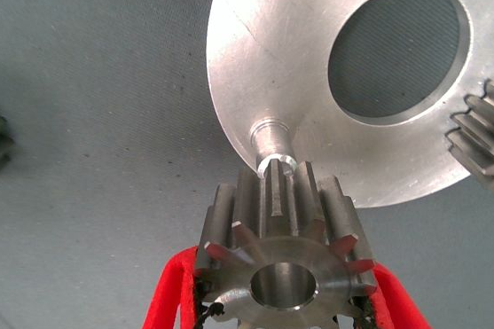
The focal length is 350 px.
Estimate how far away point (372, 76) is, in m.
0.136
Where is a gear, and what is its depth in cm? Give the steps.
Pixel: (274, 248)
Endpoints: (205, 281), (359, 224)
Apparent size = √((359 − 205)² + (281 − 224)²) = 164 px
True size ≈ 3.7 cm
Distance from the camera = focal length × true size ÷ apparent size = 350 × 3.7 ÷ 164 = 7.9 cm
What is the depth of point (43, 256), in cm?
18.8
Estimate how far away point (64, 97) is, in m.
0.137
